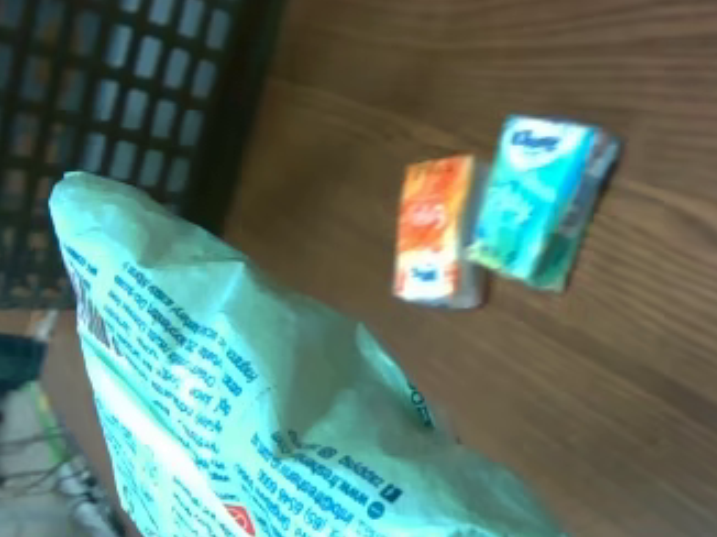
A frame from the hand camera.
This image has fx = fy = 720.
A grasp on the packet seen at (555, 155) requires a jaw opening of about 5.1 cm.
Measured end to end, the packet seen at (555, 155) is approximately 7.2 cm.
From the lens, the packet seen at (555, 155) is about 32.0 cm away.
